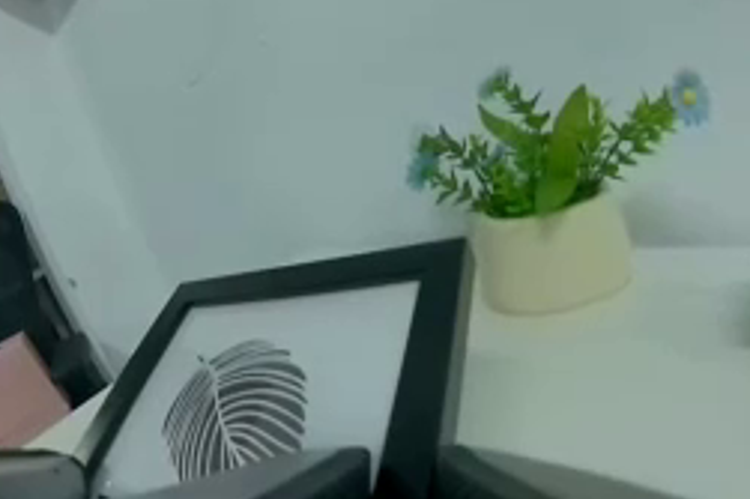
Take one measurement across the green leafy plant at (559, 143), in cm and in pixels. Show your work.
Actual size ~ 18.6 cm
Opposite edges: (419, 143), (658, 143)
Size in pixels = 658 - 419 = 239 px
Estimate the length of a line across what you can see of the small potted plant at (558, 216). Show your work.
Actual size ~ 14.8 cm
Opposite edges: (558, 109), (558, 309)
Size in pixels = 309 - 109 = 200 px
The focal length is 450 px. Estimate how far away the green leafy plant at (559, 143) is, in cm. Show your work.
Depth = focal length * actual size / size in pixels = 450 * 18.6 / 239 = 35.0 cm
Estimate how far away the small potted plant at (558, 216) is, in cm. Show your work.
Depth = focal length * actual size / size in pixels = 450 * 14.8 / 200 = 33.3 cm
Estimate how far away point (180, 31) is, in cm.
62.0
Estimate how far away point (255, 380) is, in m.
0.149
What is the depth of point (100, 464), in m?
0.147
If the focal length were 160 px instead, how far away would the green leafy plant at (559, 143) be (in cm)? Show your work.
Depth = focal length * actual size / size in pixels = 160 * 18.6 / 239 = 12.5 cm
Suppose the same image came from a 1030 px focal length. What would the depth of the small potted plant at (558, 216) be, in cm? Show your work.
Depth = focal length * actual size / size in pixels = 1030 * 14.8 / 200 = 76.2 cm
